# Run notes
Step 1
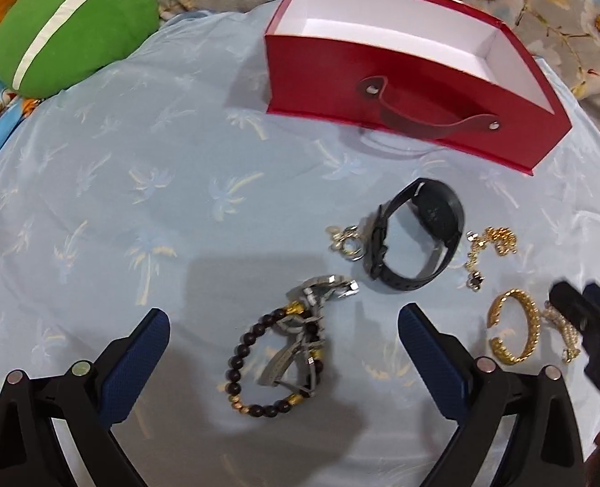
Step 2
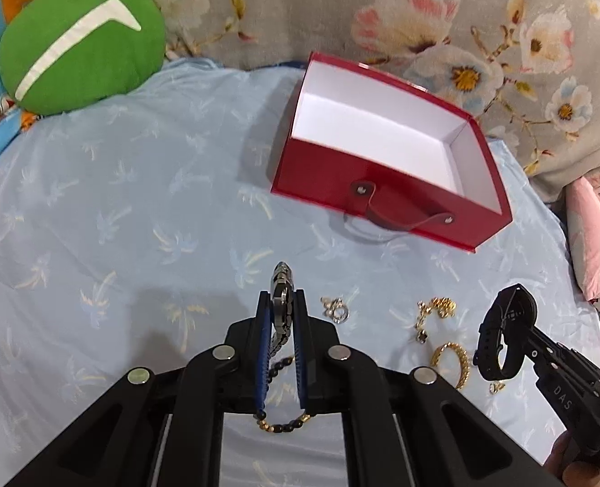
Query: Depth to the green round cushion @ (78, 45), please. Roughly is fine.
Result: It's 27 cm away.
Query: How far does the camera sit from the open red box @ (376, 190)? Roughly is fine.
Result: About 31 cm.
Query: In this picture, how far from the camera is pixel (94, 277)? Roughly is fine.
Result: Close to 22 cm.
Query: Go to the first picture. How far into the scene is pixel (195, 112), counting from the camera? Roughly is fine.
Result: About 26 cm.
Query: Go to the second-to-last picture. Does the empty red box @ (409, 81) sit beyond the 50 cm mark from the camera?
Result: nope
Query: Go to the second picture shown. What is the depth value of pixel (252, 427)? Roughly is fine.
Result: Somewhere near 19 cm.
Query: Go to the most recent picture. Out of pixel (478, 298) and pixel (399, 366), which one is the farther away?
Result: Pixel (478, 298), I'd say.
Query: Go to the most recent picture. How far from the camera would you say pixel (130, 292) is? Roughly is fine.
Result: Approximately 22 cm.
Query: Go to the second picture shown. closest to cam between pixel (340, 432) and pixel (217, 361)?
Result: Pixel (217, 361) is in front.
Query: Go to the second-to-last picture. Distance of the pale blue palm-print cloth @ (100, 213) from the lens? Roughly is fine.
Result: It's about 20 cm away.
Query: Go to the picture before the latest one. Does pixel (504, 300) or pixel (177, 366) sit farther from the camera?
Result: Looks like pixel (504, 300).
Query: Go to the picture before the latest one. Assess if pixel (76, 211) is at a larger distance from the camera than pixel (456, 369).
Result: yep
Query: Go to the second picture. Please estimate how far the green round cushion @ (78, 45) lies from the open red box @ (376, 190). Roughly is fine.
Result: That's roughly 55 cm.
